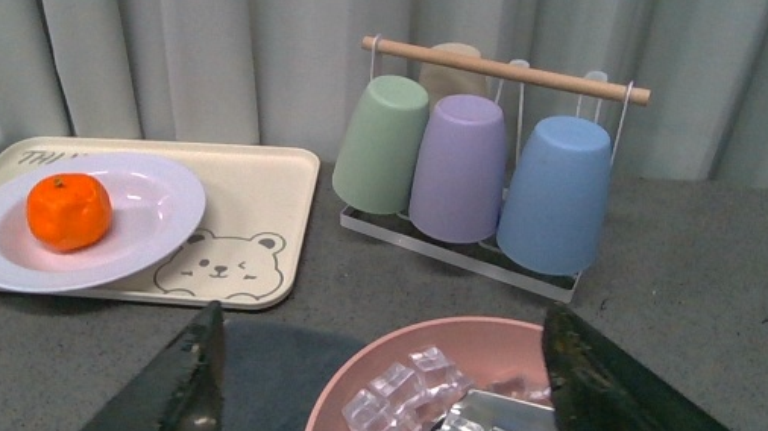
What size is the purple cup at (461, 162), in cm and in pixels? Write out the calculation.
Physical size: about 12.2 cm
Opposite edges: (448, 242), (473, 94)
Size in the image = sqrt((473 - 448)^2 + (242 - 94)^2) = 150 px
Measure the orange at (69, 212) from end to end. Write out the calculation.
Physical size: about 7.3 cm
Opposite edges: (69, 173), (69, 251)
Size in the image = 251 - 173 = 78 px
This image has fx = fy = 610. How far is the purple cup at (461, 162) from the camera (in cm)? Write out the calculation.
Distance = focal length * physical size / size in the image = 610 * 12.2 / 150 = 49.6 cm
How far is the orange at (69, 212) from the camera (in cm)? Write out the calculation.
Distance = focal length * physical size / size in the image = 610 * 7.3 / 78 = 57.1 cm
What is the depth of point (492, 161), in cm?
47.0
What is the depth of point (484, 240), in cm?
52.8
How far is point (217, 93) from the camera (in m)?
0.699
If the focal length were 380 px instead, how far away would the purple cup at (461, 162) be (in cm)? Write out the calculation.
Distance = focal length * physical size / size in the image = 380 * 12.2 / 150 = 30.9 cm
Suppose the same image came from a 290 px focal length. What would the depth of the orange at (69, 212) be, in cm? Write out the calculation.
Distance = focal length * physical size / size in the image = 290 * 7.3 / 78 = 27.1 cm
